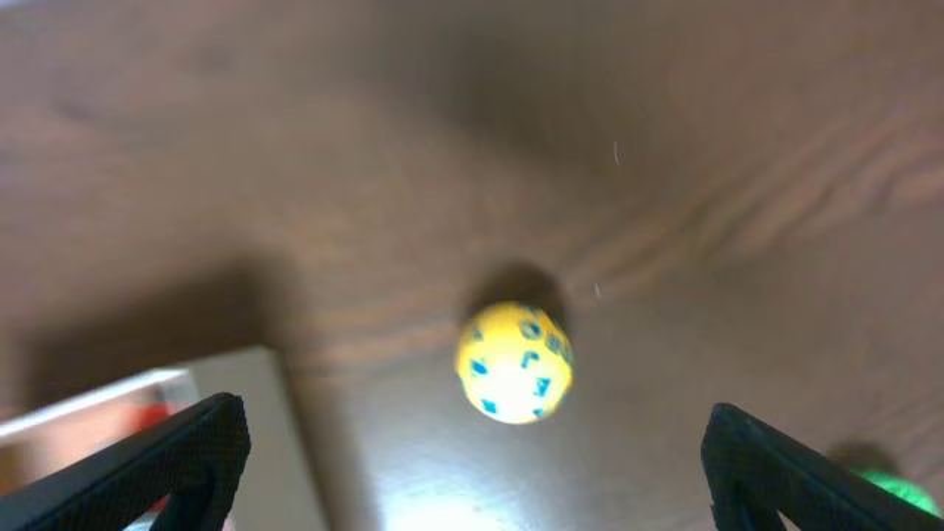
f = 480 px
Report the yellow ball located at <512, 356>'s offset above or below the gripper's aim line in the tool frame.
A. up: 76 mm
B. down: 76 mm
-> B.
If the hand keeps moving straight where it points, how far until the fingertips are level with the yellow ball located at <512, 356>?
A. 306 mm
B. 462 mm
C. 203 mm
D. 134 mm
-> D.
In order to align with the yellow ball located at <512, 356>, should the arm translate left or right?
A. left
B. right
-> B.
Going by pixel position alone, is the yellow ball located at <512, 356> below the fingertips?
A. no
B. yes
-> A.
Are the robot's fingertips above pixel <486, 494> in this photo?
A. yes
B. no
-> A.
